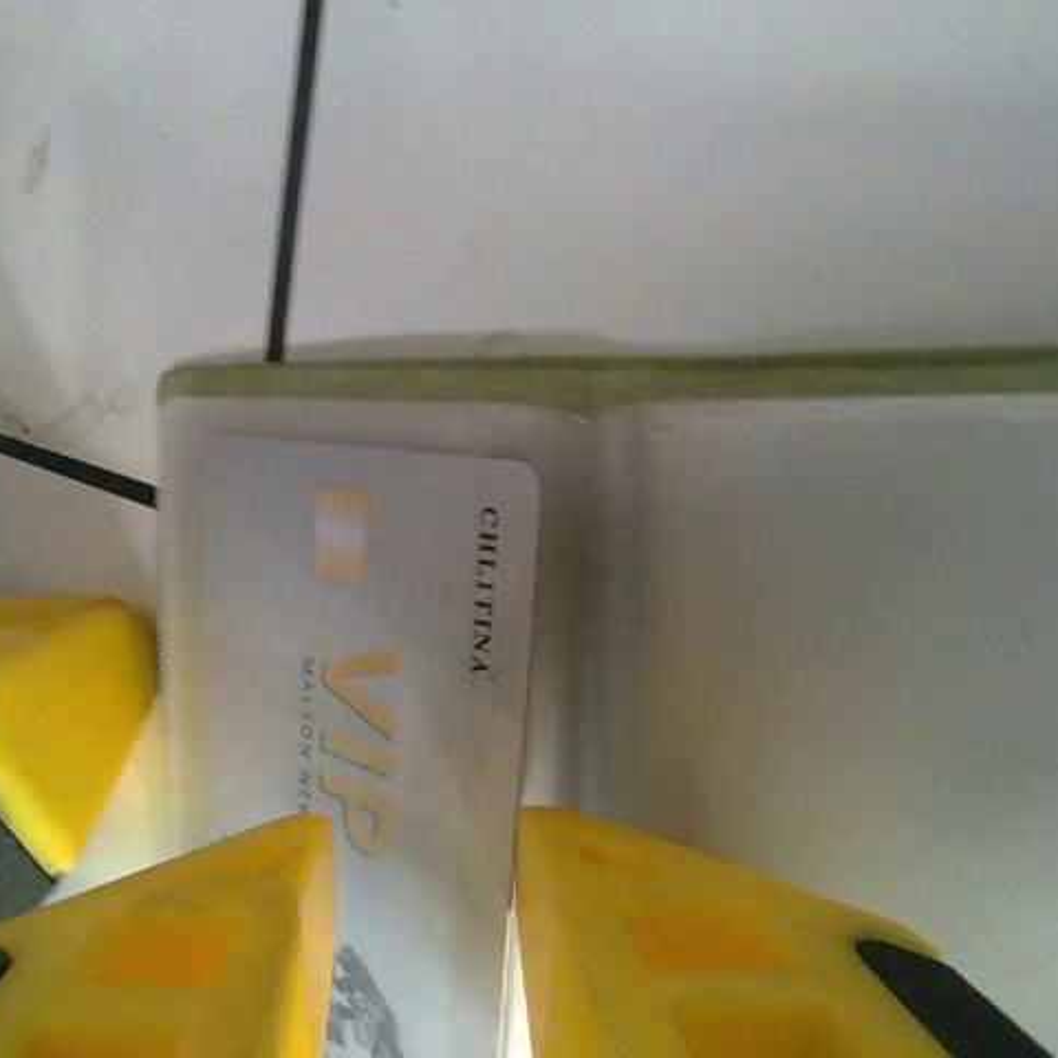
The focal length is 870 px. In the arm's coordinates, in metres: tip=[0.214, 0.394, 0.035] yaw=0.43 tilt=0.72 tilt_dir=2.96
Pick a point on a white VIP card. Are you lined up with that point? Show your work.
White VIP card: pixel (351, 618)
Going straight down, the gripper lands at: (475, 825)
Error right in the image ~ -0.017 m
Error up in the image ~ 0.023 m
Image right, in the arm's axes = (cos(yaw), sin(yaw)) = (cos(0.43), sin(0.43)) = (0.909, 0.417)
Image up, in the arm's axes = (-sin(yaw), cos(yaw)) = (-0.417, 0.909)
Move = error right * image right + error up * image up = -0.017 * (0.909, 0.417) + 0.023 * (-0.417, 0.909) = (-0.025, 0.014) m
New position = tip + move = (0.214, 0.394) + (-0.025, 0.014) = (0.189, 0.408) m
Distance to move = sqrt((-0.025)**2 + 0.014**2) = 0.029 m
Lined up (within 0.02 m)? 0.029 >= 0.02, so no
